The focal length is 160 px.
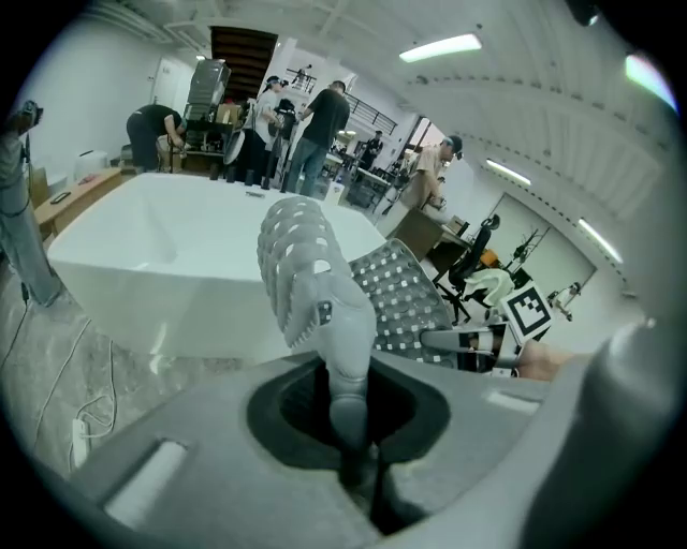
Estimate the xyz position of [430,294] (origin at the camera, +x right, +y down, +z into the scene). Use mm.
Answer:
(146, 39, 250)

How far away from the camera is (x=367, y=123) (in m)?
6.056

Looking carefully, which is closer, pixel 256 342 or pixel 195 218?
pixel 195 218

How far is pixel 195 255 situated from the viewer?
35.3 cm

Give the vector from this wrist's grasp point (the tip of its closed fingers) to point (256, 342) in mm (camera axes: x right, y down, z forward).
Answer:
(-373, 247, 488)

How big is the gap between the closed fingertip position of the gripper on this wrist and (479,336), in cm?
19.5

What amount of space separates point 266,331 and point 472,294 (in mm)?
1872

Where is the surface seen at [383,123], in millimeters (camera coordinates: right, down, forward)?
(1942, -7107, 6107)

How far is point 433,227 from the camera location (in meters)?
1.390

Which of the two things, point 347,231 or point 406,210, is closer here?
point 347,231

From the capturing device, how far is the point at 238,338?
1.785 ft

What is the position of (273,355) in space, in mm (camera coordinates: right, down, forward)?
(-346, 419, 711)

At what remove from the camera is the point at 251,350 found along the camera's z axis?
626 millimetres

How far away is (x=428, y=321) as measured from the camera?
0.237 m

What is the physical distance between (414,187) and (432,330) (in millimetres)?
1670

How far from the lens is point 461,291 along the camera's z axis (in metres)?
1.646

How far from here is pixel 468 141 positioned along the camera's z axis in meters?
2.872

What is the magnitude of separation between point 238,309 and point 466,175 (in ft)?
23.101

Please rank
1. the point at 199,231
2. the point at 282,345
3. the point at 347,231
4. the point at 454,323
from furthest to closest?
the point at 454,323 > the point at 347,231 > the point at 282,345 > the point at 199,231

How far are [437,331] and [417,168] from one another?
1694mm

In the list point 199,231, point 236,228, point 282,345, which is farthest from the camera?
point 282,345

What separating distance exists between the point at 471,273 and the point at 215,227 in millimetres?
2088

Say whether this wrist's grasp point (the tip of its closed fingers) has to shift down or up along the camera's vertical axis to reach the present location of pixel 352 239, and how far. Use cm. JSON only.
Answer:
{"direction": "up", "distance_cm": 20.9}

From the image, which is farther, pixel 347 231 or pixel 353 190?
pixel 353 190

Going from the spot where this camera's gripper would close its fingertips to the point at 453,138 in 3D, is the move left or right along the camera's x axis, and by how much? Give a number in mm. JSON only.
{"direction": "right", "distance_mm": 1118}

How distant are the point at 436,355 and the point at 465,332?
5.8 centimetres

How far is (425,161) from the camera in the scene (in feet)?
4.360
